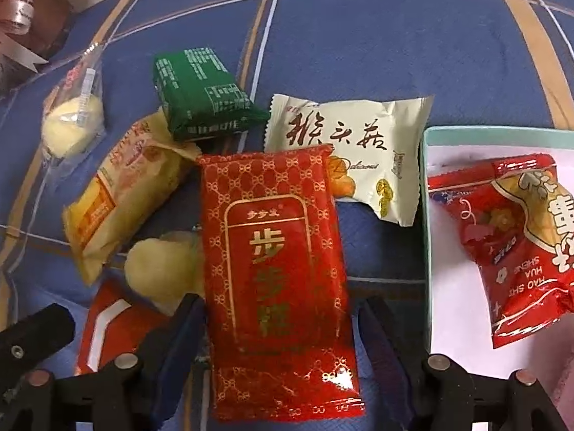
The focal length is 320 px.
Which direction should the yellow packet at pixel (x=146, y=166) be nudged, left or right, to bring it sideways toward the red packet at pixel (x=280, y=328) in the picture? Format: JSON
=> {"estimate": "right"}
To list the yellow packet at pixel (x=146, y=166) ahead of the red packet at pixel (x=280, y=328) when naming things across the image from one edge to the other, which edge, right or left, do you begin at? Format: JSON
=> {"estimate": "left"}
